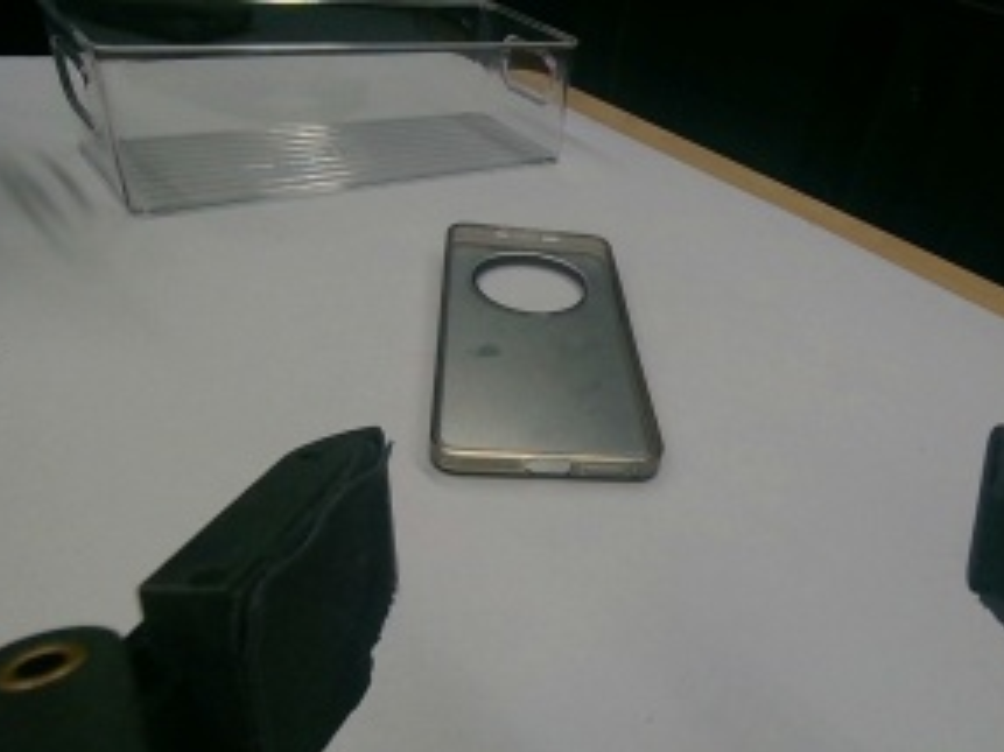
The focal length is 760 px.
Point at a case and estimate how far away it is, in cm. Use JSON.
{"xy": [547, 351], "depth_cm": 31.1}
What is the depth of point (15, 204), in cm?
33.9
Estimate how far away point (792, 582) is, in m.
0.233
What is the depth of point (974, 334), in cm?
39.2
